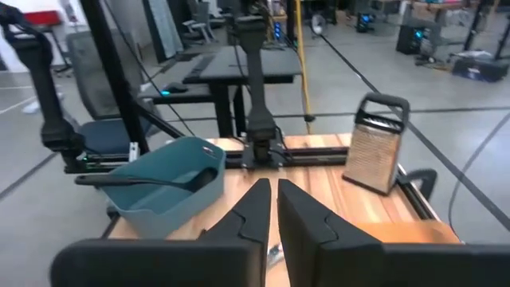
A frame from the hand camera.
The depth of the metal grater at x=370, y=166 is 0.652 m.
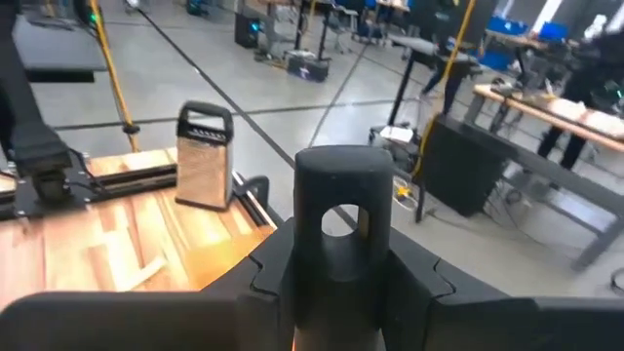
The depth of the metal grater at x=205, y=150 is 0.680 m.
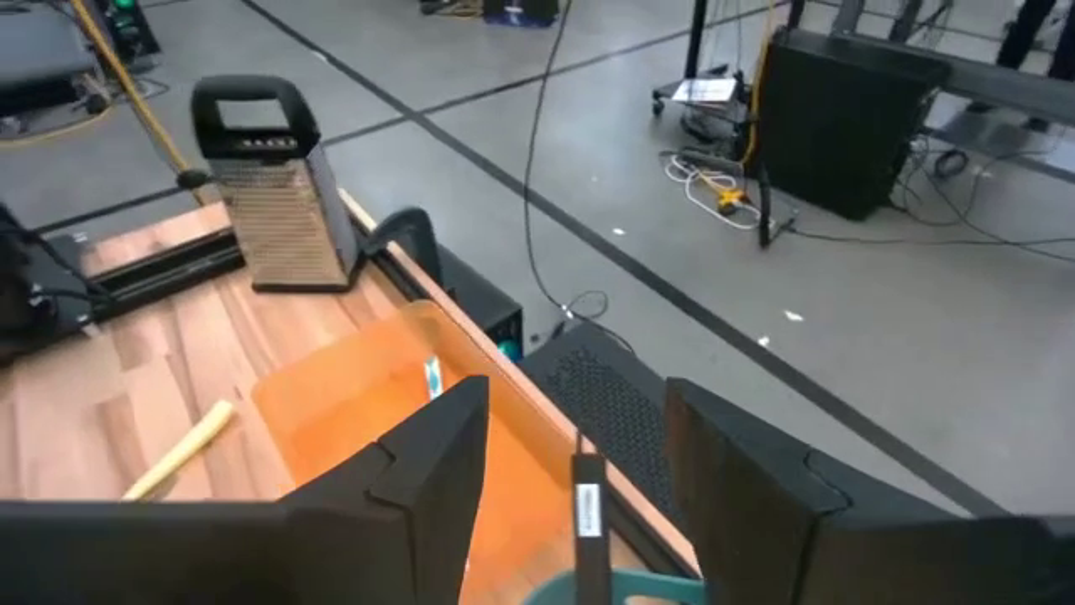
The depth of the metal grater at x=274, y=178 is 0.574 m.
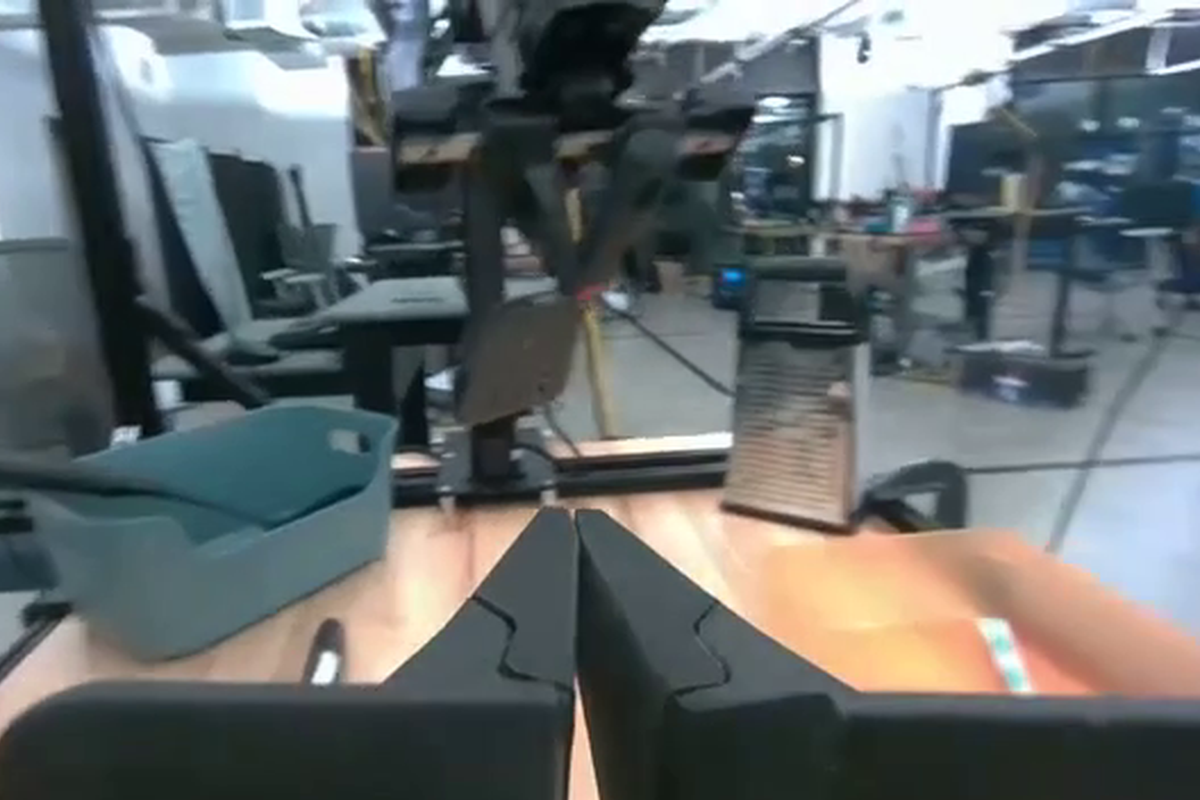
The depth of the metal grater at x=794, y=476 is 0.692 m.
